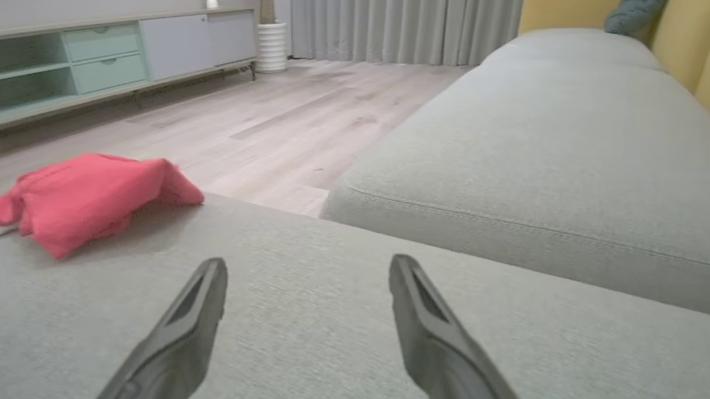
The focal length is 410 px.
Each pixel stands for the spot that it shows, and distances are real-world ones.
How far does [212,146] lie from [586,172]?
1539 mm

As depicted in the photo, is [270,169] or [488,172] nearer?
[488,172]

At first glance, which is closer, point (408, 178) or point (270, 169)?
point (408, 178)

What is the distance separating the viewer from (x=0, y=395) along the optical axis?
18.6cm

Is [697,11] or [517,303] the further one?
[697,11]

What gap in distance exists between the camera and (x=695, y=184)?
50.8 centimetres

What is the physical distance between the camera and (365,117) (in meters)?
2.168

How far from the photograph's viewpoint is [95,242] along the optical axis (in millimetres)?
334

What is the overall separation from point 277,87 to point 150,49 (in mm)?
886

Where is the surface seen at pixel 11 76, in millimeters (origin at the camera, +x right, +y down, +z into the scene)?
(-1504, -552, 1632)

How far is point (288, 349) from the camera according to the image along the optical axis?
0.733 feet

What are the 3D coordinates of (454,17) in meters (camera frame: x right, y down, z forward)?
(0.787, -1.465, 3.535)

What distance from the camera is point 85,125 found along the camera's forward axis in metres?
2.086

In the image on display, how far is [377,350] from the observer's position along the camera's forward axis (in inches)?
8.89

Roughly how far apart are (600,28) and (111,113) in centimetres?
274.0

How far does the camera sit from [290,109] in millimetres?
2349

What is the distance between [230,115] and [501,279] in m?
2.141
